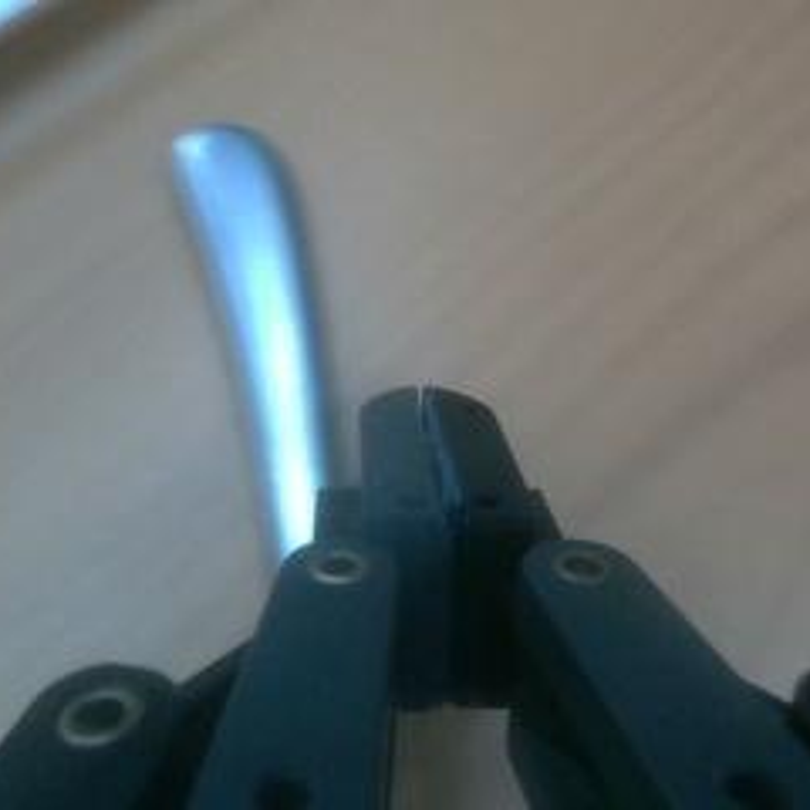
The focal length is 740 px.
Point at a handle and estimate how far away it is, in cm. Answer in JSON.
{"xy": [248, 285], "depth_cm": 12.3}
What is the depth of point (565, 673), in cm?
6.2
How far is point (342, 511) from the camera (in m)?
0.08
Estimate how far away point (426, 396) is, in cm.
9.6
